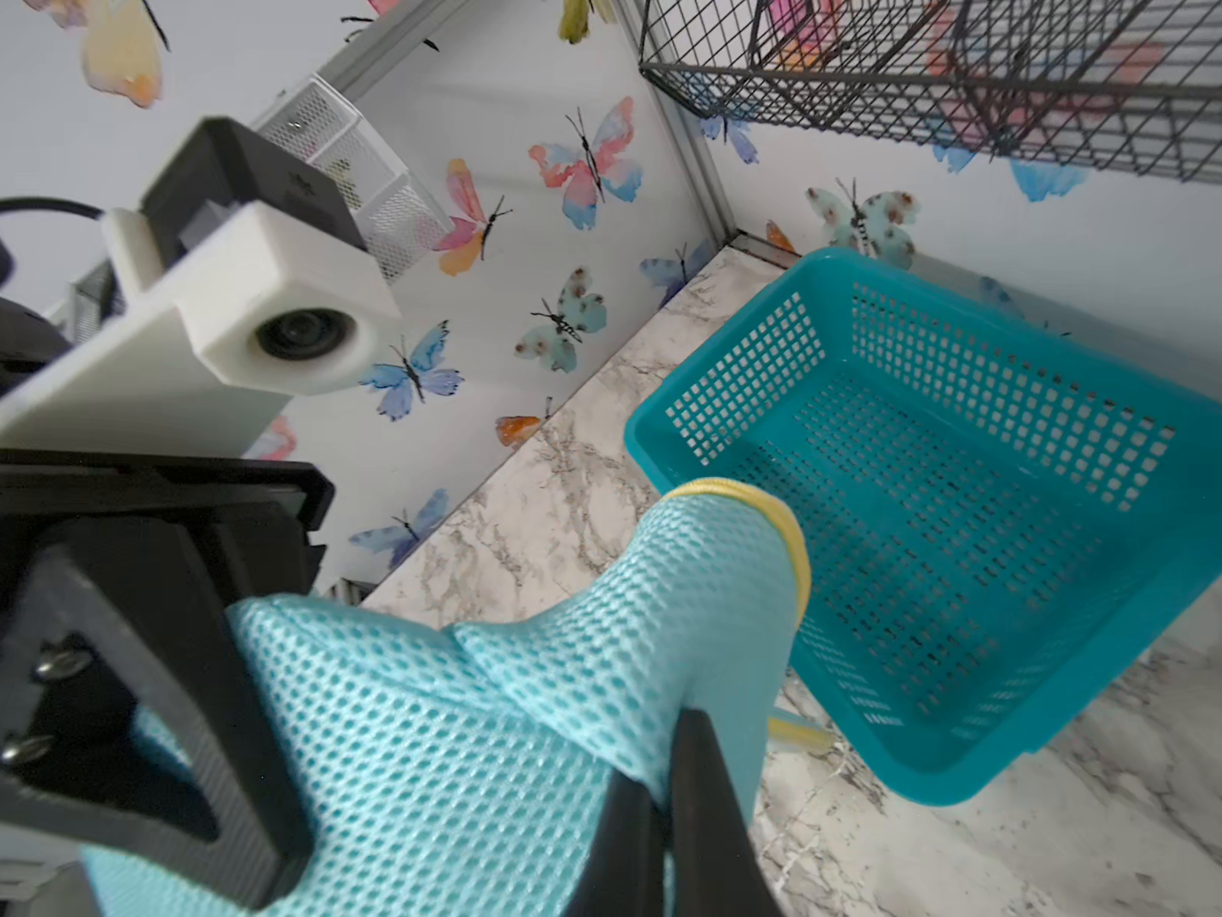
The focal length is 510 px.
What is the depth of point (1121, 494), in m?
0.339
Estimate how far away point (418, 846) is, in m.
0.089
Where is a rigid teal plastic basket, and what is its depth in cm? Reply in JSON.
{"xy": [988, 555], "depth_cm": 38.0}
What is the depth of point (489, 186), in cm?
60.5
